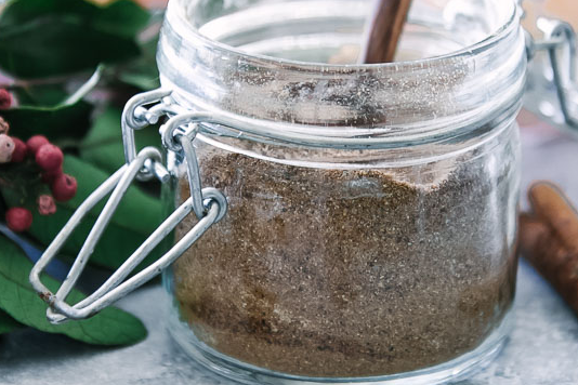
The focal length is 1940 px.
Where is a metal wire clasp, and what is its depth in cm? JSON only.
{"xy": [116, 193], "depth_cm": 34.8}
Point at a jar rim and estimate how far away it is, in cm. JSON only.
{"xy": [332, 68], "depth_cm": 34.3}
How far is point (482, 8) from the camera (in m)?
0.388
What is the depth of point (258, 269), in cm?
35.0
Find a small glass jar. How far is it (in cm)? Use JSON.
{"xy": [344, 175], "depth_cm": 34.5}
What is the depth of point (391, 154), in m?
0.348
